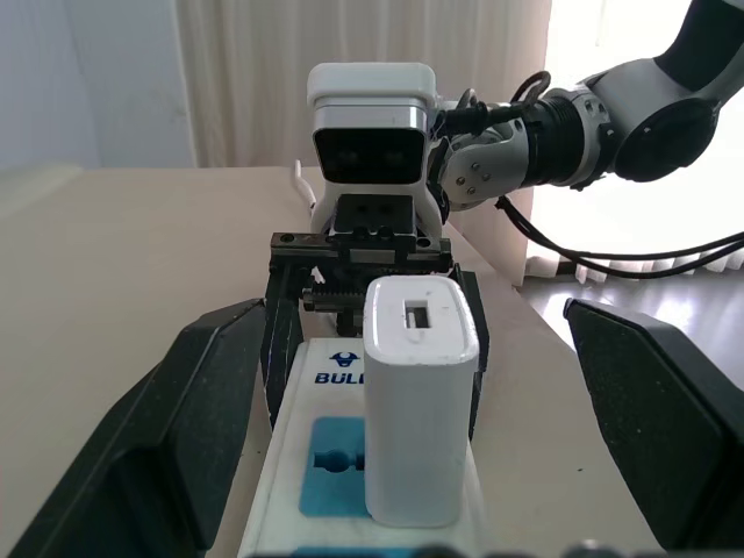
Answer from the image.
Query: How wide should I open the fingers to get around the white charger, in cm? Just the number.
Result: 2.2
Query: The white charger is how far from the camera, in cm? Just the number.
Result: 9.3
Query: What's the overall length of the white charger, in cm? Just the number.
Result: 6.1
